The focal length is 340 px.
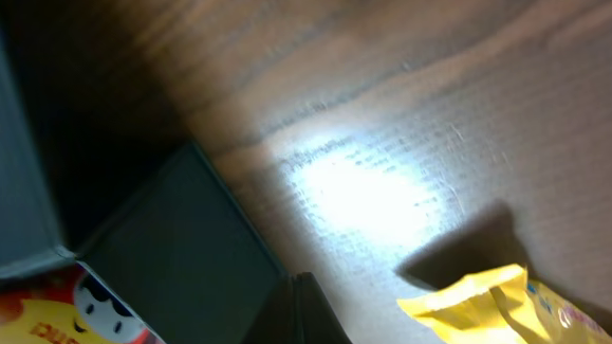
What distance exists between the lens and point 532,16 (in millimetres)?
119

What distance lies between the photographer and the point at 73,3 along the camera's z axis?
0.141 metres

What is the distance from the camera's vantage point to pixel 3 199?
0.338ft

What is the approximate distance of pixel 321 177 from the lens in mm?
169

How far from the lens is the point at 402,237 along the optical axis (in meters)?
0.181

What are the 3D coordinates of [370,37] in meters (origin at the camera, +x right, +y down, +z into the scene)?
(0.024, -0.051, 0.131)

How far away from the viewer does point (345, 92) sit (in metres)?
0.144

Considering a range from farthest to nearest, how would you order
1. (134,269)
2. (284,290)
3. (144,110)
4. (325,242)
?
(325,242), (144,110), (134,269), (284,290)

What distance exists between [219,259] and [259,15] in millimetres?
108

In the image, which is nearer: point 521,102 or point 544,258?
point 521,102

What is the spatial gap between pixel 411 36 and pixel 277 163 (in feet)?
0.265

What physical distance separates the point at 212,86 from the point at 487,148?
0.122 meters

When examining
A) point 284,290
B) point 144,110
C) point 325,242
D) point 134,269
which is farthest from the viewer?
point 325,242

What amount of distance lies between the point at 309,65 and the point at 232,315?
0.116 meters

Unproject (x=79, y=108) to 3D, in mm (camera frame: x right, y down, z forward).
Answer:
(-116, -33, 170)

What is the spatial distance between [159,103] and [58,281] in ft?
0.287

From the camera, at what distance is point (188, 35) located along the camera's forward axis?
0.141 metres

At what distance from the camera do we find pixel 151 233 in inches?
4.98

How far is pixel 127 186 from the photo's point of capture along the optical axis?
0.140 m

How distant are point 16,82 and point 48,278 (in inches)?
3.26

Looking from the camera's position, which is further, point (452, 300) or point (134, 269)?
point (452, 300)

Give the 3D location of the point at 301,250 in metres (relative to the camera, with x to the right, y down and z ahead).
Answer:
(-0.003, 0.045, 0.198)

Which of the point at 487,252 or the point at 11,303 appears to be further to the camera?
the point at 487,252
